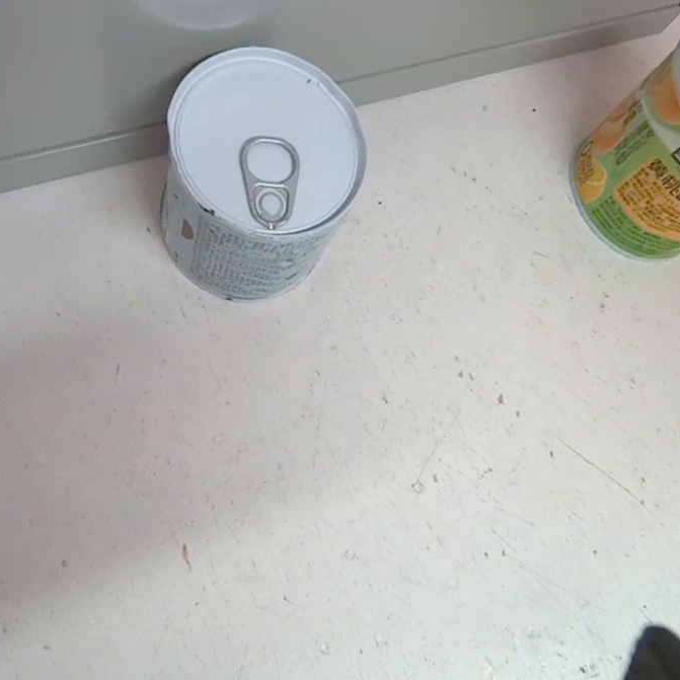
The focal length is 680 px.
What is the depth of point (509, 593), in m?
0.275
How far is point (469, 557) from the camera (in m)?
0.276
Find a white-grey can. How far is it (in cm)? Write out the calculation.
Location: (268, 145)
Endpoints: (170, 168), (361, 182)
Apparent size = sqrt((361 - 170)**2 + (182 - 168)**2) = 192 px
Actual size ~ 7.0 cm
Distance = focal length * actual size / apparent size = 680 * 7.0 / 192 = 24.8 cm
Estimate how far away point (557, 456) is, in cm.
30.0
